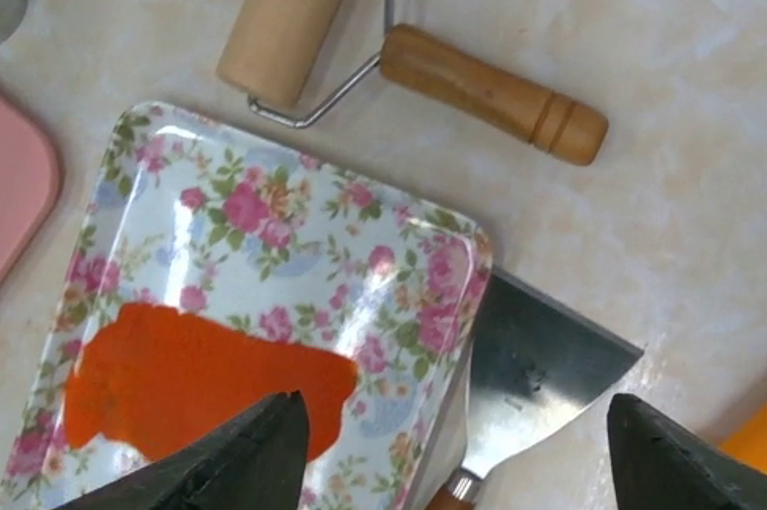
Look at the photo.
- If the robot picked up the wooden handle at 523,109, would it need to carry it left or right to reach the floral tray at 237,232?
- left
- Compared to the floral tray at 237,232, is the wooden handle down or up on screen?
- up
